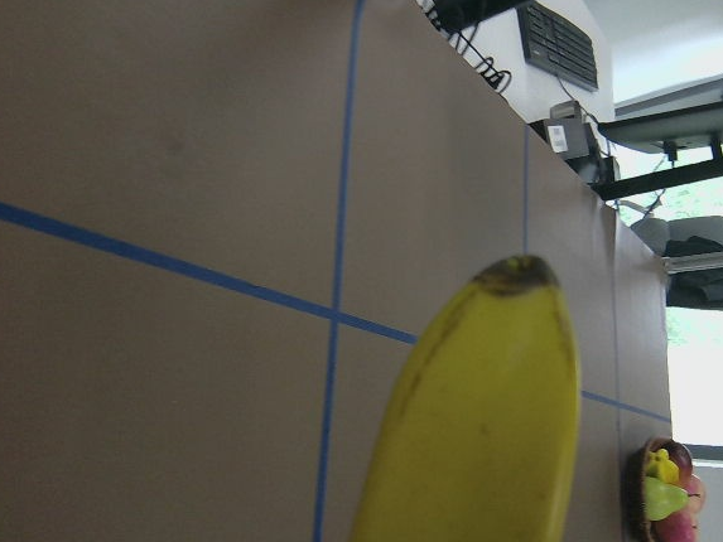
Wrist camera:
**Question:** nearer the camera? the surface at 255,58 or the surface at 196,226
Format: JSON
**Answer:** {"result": "surface at 196,226"}

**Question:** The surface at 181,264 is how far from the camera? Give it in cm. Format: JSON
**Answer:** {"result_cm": 42.0}

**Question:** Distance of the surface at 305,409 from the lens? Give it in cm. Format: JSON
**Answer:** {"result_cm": 49.4}

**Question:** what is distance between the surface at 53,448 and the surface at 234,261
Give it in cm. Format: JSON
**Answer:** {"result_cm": 17.9}

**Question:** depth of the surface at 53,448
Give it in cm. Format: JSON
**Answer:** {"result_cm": 34.0}

